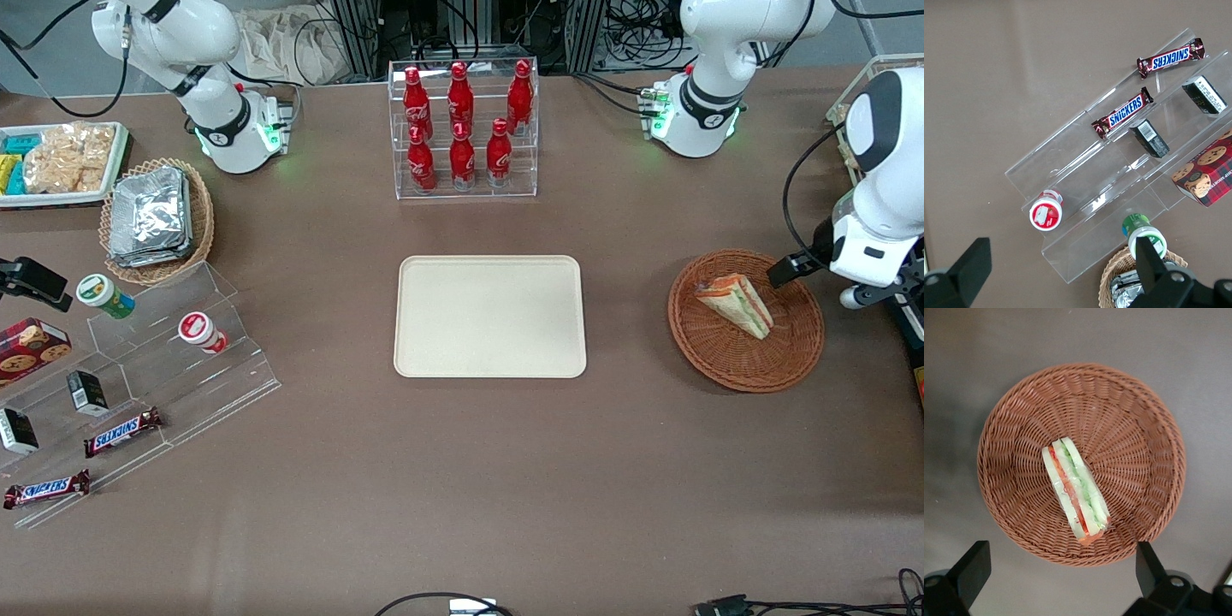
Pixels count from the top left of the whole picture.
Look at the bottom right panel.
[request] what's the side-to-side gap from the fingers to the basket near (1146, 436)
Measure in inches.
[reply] 4.2 in right.
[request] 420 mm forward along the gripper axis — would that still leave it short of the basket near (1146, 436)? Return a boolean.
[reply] False
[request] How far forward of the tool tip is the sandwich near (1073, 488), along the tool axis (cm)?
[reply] Around 15.5 cm.
